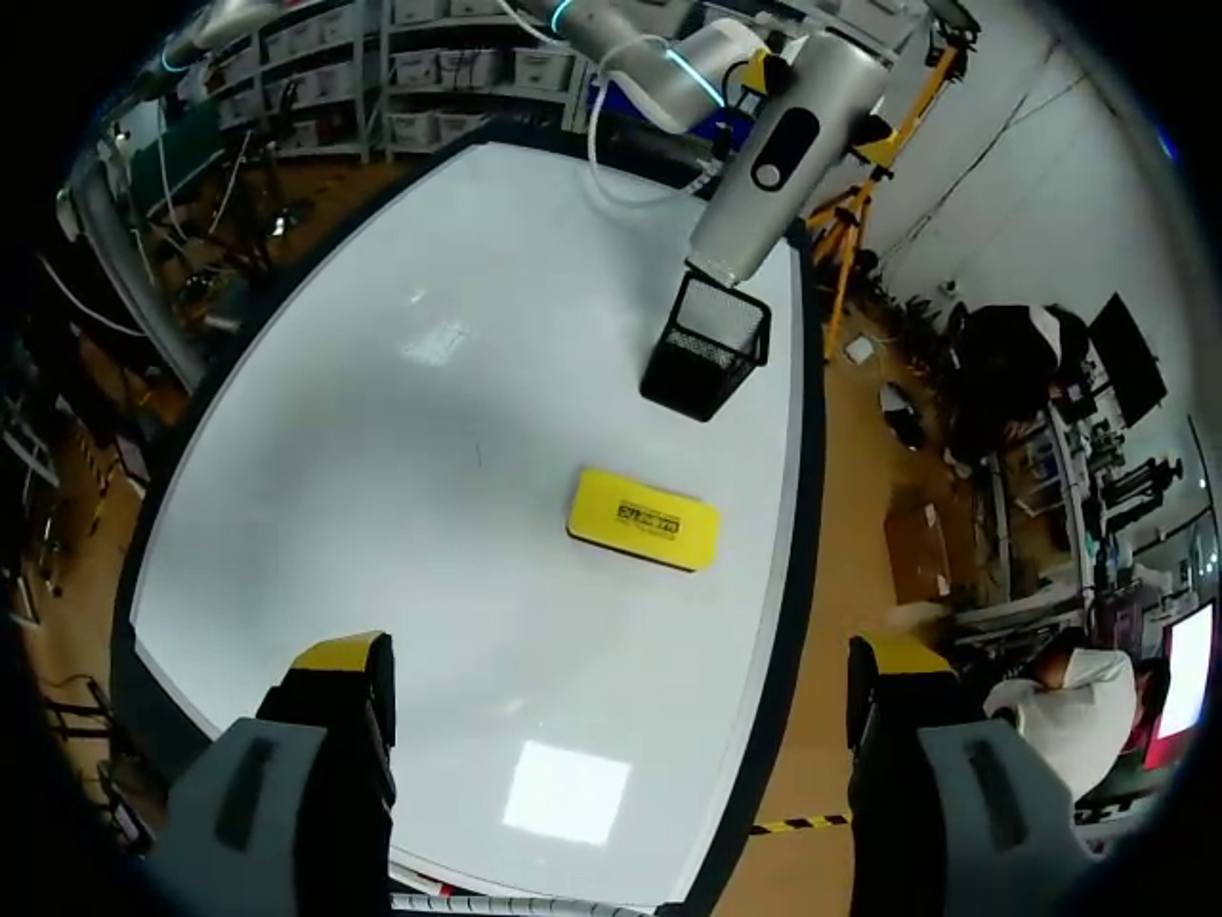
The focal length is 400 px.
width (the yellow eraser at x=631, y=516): 5 cm
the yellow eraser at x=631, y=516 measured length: 11 cm
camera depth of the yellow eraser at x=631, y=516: 28 cm
